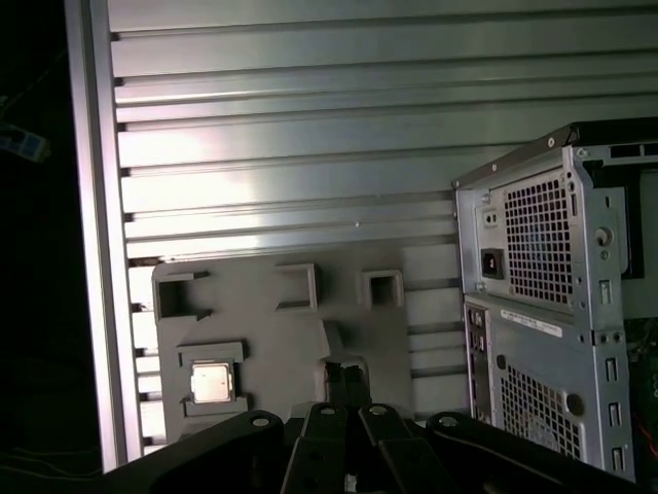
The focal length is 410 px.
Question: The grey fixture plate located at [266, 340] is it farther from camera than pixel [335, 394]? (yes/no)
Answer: yes

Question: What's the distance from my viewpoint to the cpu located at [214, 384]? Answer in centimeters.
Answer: 34.2

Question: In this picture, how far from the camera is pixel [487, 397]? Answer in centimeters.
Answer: 32.1

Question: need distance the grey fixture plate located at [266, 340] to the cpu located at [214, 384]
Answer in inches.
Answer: 2.2

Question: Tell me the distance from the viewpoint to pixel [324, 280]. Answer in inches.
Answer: 14.1

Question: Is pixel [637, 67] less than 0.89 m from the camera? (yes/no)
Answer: yes

